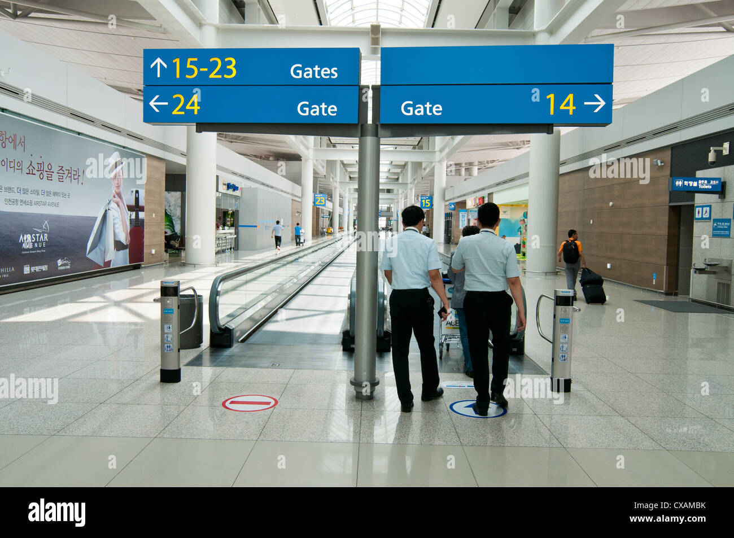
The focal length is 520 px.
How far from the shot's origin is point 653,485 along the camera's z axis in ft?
11.0

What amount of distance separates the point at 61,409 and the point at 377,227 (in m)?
3.33

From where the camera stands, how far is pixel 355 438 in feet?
13.3

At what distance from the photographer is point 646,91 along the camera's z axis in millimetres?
28469

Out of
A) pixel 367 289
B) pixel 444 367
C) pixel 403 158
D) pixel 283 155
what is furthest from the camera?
pixel 283 155

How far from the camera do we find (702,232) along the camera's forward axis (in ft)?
38.2

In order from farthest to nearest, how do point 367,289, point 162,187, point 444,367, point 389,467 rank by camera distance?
point 162,187 → point 444,367 → point 367,289 → point 389,467

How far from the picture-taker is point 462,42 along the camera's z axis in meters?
17.3

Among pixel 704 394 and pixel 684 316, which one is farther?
pixel 684 316

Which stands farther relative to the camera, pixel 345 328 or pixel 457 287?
pixel 345 328

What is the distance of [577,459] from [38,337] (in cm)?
718

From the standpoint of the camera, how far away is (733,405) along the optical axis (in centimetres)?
504

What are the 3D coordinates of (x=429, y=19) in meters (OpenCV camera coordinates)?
(2.76, -10.94, 22.77)

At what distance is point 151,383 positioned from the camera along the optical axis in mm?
5410

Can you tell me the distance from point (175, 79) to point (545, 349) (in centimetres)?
582

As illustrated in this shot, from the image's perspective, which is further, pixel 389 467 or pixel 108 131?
pixel 108 131

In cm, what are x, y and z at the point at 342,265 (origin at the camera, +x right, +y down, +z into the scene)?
(-112, -18, 2367)

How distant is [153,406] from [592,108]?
16.0 ft

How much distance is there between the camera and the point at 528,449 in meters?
3.92

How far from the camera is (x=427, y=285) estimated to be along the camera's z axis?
15.4ft

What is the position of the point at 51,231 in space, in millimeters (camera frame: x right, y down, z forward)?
(-7672, -907, 12633)

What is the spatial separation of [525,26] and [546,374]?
1957 cm

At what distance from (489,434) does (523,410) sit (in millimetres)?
751
